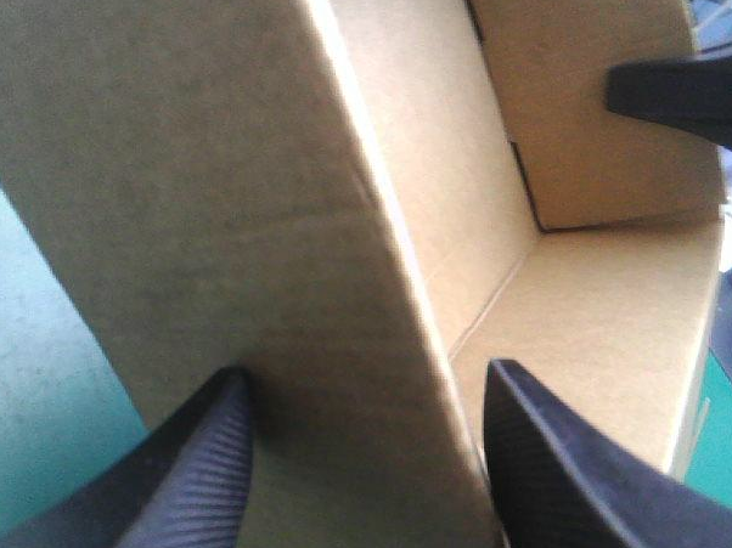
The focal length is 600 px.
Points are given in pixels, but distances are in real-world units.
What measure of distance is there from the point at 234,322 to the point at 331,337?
0.023m

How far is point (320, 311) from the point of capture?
9.9 centimetres

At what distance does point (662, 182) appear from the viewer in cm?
31.3

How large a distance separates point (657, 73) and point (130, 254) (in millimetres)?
256

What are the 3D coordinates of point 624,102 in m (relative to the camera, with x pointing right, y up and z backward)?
(0.128, 0.085, -0.298)

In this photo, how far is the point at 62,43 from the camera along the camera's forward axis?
0.102 metres

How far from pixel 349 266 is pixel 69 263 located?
3.16 inches

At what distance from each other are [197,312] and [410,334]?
0.160 ft

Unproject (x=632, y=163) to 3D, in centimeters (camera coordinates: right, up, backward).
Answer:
(14.1, 5.9, -31.9)

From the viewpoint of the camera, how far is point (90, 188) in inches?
4.68

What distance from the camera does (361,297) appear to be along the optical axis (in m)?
0.093

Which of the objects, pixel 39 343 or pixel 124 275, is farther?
pixel 39 343

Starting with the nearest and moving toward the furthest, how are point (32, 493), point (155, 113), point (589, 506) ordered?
1. point (589, 506)
2. point (155, 113)
3. point (32, 493)

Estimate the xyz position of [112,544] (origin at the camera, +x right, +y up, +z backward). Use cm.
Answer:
(-2.6, -2.8, -6.4)

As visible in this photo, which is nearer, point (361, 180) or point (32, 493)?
point (361, 180)

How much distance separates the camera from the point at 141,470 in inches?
3.17

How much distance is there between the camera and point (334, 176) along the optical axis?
0.085 meters

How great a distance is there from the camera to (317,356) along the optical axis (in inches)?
4.13

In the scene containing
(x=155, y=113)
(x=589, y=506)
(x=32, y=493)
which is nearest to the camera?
(x=589, y=506)

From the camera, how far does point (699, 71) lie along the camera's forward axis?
260 millimetres

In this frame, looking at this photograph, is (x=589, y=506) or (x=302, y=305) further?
(x=302, y=305)

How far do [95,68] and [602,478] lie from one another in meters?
0.099

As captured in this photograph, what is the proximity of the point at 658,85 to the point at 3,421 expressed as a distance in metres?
0.370
